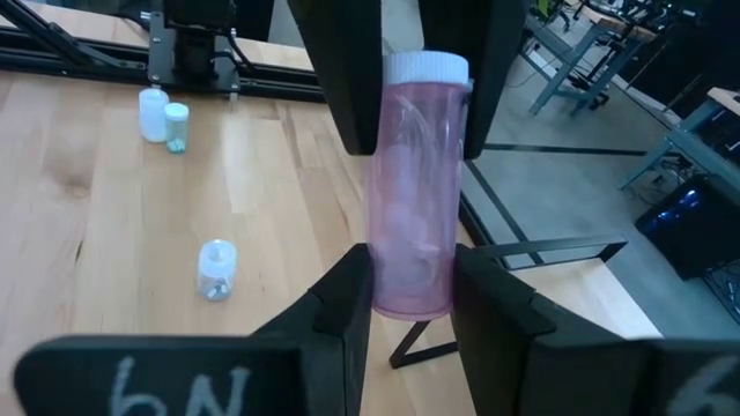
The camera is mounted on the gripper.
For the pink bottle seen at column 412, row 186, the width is 0.023 m.
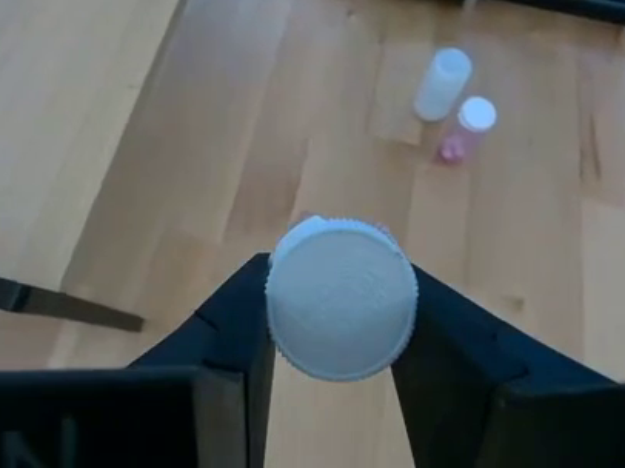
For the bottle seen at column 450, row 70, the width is 0.031 m.
